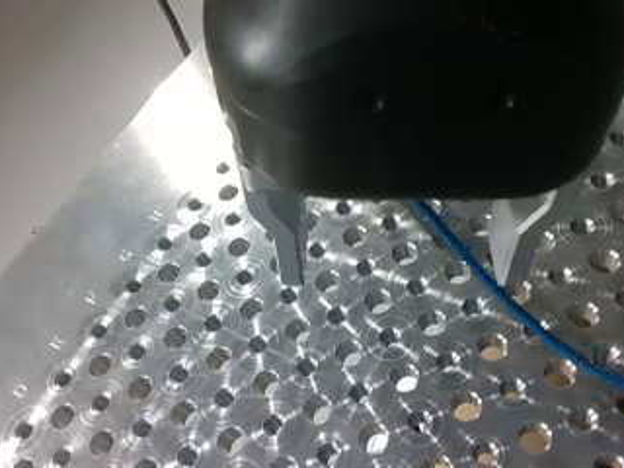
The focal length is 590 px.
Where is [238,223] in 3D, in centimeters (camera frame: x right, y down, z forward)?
(-2.8, -0.4, 23.2)

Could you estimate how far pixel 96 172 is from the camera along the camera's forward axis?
0.272 m

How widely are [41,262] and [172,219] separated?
57 millimetres

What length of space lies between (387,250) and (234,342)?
61 mm

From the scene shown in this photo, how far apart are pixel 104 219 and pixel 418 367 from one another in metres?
0.148

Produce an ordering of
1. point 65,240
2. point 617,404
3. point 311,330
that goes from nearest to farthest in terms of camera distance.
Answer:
point 617,404 < point 311,330 < point 65,240

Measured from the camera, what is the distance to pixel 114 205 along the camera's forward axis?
25.7cm

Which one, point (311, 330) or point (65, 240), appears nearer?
point (311, 330)

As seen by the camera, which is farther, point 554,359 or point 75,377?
point 75,377

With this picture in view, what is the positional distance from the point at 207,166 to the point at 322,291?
0.084m

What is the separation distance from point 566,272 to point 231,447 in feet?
0.387

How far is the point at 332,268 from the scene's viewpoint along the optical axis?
208 mm

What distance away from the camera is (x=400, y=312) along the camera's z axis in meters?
0.191

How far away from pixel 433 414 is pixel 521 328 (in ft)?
0.123

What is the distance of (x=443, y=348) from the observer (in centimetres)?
18.1

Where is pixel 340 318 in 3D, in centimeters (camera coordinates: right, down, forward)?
(0.9, 2.8, 19.7)

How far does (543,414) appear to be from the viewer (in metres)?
0.161

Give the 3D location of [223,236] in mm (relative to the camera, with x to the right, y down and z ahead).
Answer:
(-34, 1, 230)

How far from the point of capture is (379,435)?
172 millimetres

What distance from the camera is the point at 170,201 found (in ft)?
0.815

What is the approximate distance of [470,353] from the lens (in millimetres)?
177

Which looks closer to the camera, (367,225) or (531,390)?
(531,390)

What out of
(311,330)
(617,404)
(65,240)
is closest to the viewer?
(617,404)
